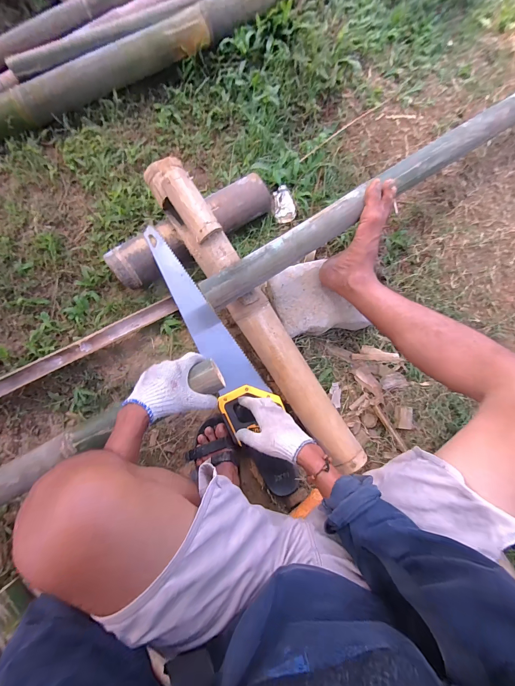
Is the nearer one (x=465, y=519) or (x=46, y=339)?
(x=465, y=519)

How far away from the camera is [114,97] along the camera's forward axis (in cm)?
79.5

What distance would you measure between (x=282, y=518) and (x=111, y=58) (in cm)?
116.1

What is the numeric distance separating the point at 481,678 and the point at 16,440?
2.924ft

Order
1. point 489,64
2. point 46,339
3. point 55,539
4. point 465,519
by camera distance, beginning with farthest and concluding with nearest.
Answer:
point 489,64
point 46,339
point 465,519
point 55,539

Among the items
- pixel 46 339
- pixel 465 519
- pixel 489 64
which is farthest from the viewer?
pixel 489 64

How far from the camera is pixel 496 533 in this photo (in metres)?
0.386

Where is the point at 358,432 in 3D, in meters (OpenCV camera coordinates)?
(0.259, 0.232, 0.734)

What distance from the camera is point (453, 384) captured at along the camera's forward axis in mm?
473

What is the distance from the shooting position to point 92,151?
2.568ft

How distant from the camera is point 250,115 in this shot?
31.73 inches

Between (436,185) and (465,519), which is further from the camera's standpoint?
(436,185)

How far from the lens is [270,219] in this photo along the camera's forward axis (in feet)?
2.567

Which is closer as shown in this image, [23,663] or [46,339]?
[23,663]

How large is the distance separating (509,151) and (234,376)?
946mm

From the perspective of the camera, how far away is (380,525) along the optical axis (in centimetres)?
39.7

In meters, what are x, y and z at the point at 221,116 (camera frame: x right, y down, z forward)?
(-0.107, -0.671, 0.843)

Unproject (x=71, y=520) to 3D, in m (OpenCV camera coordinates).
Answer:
(-0.146, 0.140, 0.225)

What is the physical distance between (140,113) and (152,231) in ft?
1.422

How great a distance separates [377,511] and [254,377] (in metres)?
0.364

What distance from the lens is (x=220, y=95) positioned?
32.87 inches

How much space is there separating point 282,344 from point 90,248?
0.575 m

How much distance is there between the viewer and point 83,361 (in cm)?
72.0
